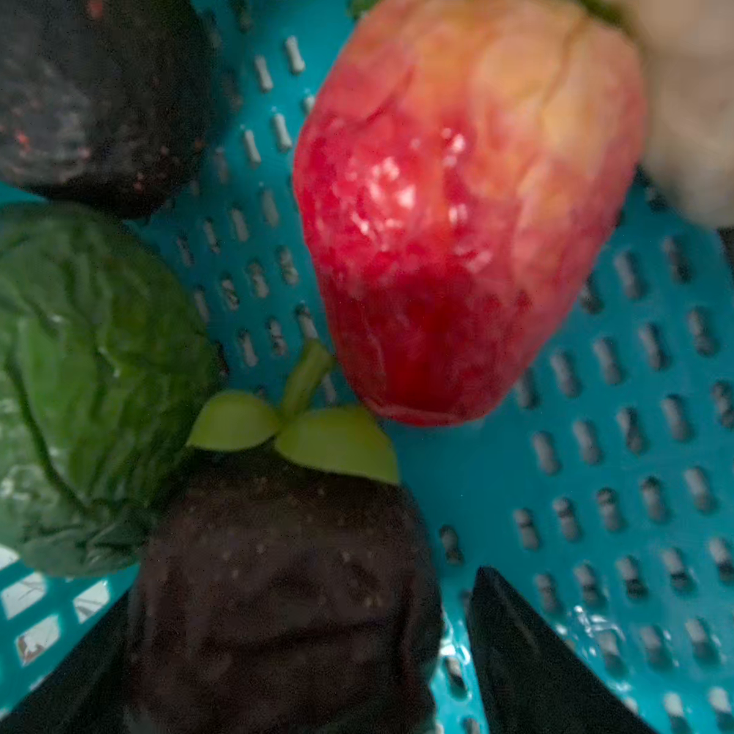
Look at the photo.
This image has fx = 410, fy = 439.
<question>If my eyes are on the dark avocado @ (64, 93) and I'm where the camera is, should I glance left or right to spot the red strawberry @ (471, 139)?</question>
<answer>Right.</answer>
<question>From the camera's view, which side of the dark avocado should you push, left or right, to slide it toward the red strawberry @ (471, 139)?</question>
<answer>Left.</answer>
